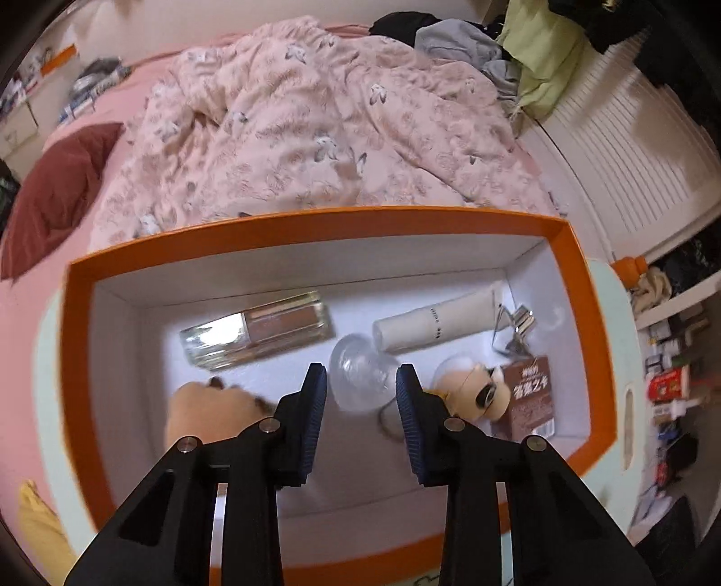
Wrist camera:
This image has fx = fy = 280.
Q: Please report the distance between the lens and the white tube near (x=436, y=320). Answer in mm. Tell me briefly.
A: Roughly 145 millimeters from the viewpoint.
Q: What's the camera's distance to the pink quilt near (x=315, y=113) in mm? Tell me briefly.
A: About 365 millimeters from the camera.
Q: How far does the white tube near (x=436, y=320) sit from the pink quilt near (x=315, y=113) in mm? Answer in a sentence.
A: I'd say 397 millimeters.
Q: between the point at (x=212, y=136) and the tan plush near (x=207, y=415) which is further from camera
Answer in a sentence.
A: My answer is the point at (x=212, y=136).
